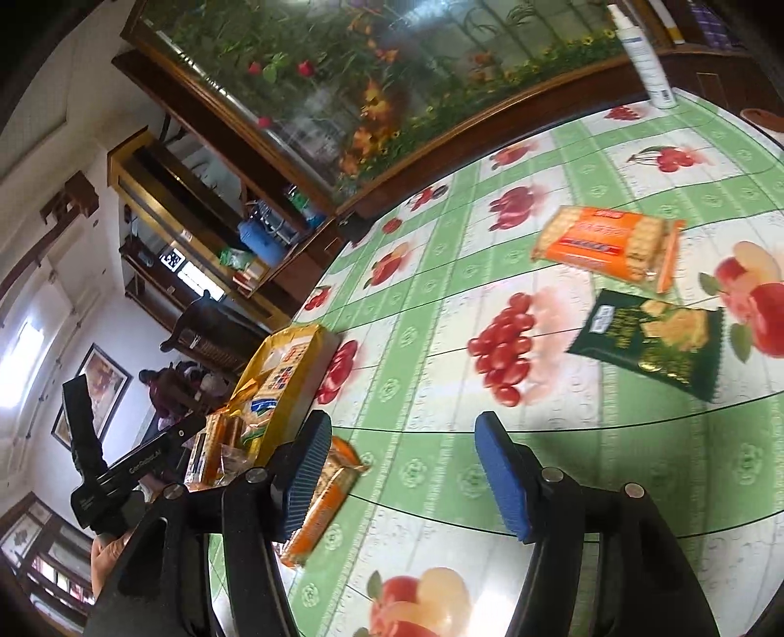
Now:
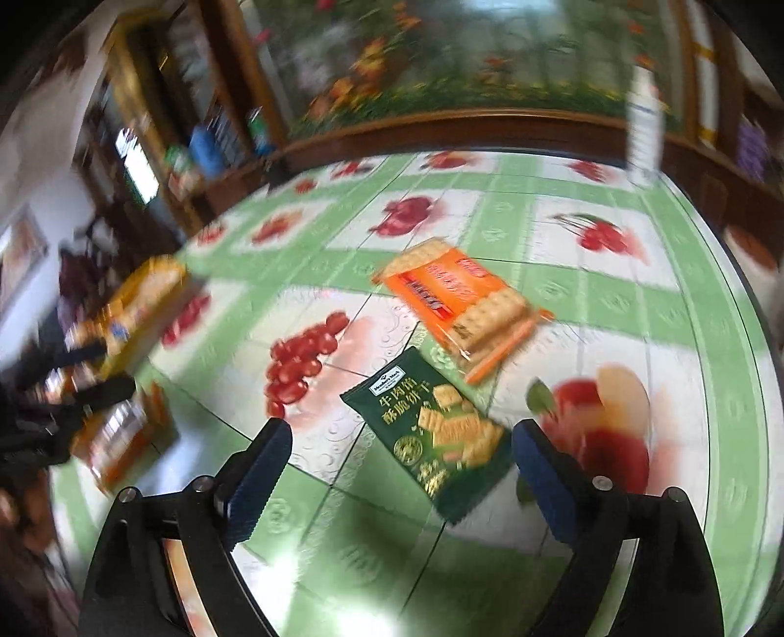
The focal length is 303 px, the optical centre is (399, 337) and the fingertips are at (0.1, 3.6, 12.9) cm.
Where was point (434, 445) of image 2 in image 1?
[669, 345]
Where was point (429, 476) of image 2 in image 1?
[678, 369]
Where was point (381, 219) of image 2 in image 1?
[494, 217]
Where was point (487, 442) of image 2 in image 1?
[702, 324]
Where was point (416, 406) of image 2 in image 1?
[638, 325]
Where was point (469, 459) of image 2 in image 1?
[697, 342]
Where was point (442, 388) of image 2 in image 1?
[648, 303]
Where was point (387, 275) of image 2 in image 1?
[545, 247]
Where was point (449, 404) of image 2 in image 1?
[660, 312]
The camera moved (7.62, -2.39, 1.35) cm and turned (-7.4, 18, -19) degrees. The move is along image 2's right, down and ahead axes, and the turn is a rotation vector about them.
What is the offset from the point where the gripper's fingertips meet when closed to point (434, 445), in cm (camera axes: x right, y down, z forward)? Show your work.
Match in image 1: (669, 345)
Lens distortion: too large to triangulate
Estimated depth ≈ 13.4 cm
Right of the camera ≈ 1.6 cm
Down from the camera ≈ 5.0 cm
From the fingertips = (right, down, depth) − fingertips = (1.6, 5.0, 13.4) − (0.1, 3.6, 12.9) = (1.5, 1.4, 0.5) cm
Between the fingers? maybe
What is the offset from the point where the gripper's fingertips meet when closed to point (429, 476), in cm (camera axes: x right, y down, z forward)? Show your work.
Match in image 1: (678, 369)
Lens distortion: too large to triangulate
Estimated depth ≈ 12.7 cm
Right of the camera ≈ 1.4 cm
Down from the camera ≈ 6.3 cm
From the fingertips = (right, down, depth) − fingertips = (1.4, 6.3, 12.7) − (0.1, 3.6, 12.9) = (1.3, 2.7, -0.2) cm
Between the fingers? no
